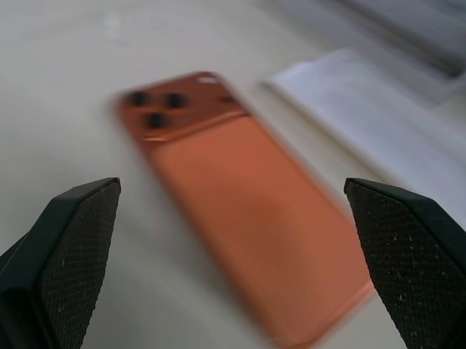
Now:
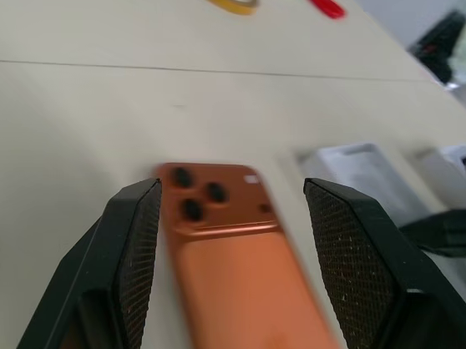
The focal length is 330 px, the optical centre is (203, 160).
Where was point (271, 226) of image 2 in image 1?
[238, 113]
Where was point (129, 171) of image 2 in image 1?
[93, 112]
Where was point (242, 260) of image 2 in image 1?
[215, 146]
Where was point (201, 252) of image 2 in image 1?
[173, 151]
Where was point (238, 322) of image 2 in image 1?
[222, 193]
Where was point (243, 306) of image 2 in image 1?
[224, 181]
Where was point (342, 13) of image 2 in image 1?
out of view
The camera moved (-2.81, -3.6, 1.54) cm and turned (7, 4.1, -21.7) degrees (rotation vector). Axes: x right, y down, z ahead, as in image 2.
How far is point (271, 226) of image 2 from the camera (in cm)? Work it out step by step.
In image 1: (238, 113)
Lens distortion: small
Without the rotation = (238, 113) rotated by (-7, -4.1, 21.7) degrees = (222, 164)
Parallax in y = 164 − 226 = -62 px
Pixels from centre = 164 − 160 = 4 px
Depth = (focal length × move down − pixels from centre × move ahead) / parallax = (330 × (-3.6) − 4 × 1.54) / (-62) = (-1188 − 6.16) / (-62) = -1194.16 / (-62) = 19.3 cm
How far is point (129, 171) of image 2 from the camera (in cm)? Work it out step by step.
In image 1: (93, 112)
Lens distortion: small
Without the rotation = (93, 112) rotated by (-7, -4.1, 21.7) degrees = (87, 109)
Parallax in y = 109 − 171 = -62 px
Pixels from centre = 109 − 160 = -51 px
Depth = (focal length × move down − pixels from centre × move ahead) / parallax = (330 × (-3.6) − (-51) × 1.54) / (-62) = (-1188 − (-78.54)) / (-62) = -1109.46 / (-62) = 17.9 cm
